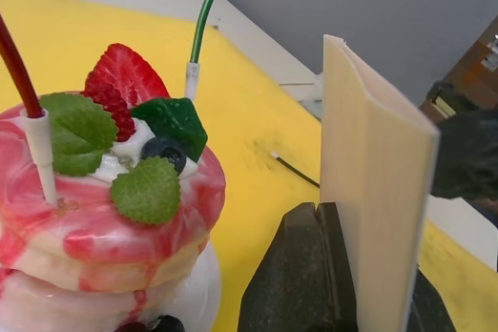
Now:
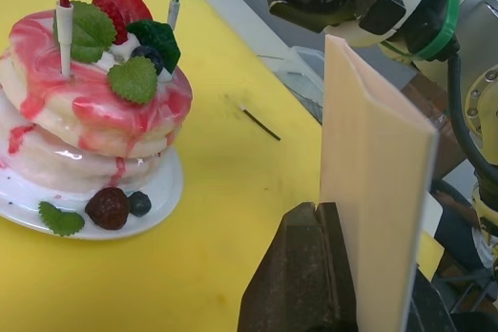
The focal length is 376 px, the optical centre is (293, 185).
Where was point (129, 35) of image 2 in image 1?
[137, 124]
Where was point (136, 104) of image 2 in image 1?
[154, 225]
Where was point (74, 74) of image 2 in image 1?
[64, 197]
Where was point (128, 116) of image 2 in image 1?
[144, 243]
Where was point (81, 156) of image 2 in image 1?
[85, 299]
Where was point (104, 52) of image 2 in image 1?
[104, 156]
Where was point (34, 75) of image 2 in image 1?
[7, 209]
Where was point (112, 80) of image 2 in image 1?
[117, 198]
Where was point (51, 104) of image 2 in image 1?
[34, 245]
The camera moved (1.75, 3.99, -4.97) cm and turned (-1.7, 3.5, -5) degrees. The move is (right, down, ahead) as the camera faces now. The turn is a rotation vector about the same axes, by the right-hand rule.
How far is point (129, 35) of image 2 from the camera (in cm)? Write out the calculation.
Match in image 1: (137, 124)
Lens distortion: small
Without the rotation = (137, 124) rotated by (1.7, -3.5, 5) degrees = (115, 96)
Shift in y = 96 − 35 = 61 px
Pixels from centre = 96 − 185 = -89 px
Depth = (focal length × move down − pixels from centre × move ahead) ÷ shift = (376 × 3.99 − (-89) × (-4.97)) ÷ 61 = (1500.24 − 442.33) ÷ 61 = 1057.91 ÷ 61 = 17.3 cm
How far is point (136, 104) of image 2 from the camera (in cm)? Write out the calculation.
Match in image 1: (154, 225)
Lens distortion: small
Without the rotation = (154, 225) rotated by (1.7, -3.5, 5) degrees = (125, 201)
Shift in y = 201 − 104 = 97 px
Pixels from centre = 201 − 185 = 16 px
Depth = (focal length × move down − pixels from centre × move ahead) ÷ shift = (376 × 3.99 − 16 × (-4.97)) ÷ 97 = (1500.24 − (-79.52)) ÷ 97 = 1579.76 ÷ 97 = 16.3 cm
